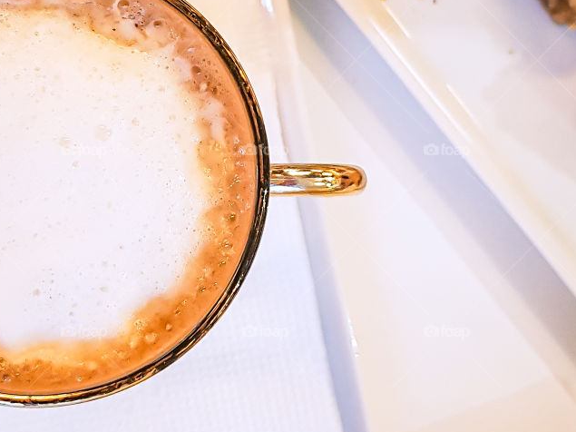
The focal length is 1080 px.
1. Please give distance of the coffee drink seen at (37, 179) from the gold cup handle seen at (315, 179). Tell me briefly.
Approximately 5.6 centimeters.
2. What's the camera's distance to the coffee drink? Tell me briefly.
21.5 centimeters, roughly.
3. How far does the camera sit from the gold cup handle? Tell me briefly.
About 22.0 centimeters from the camera.
